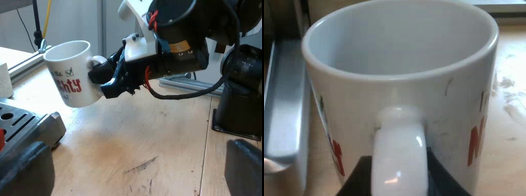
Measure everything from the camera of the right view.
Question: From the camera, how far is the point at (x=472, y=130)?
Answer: 5.2 in.

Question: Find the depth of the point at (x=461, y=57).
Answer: 5.9 in.

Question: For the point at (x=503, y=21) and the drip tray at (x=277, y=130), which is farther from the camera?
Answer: The point at (x=503, y=21).

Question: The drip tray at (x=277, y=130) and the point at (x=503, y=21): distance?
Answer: 12.0 in.

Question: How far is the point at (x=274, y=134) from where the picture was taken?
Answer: 7.6 in.

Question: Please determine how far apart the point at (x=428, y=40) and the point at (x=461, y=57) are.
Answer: 0.8 in.

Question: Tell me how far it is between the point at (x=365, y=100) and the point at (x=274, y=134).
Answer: 4.4 in.

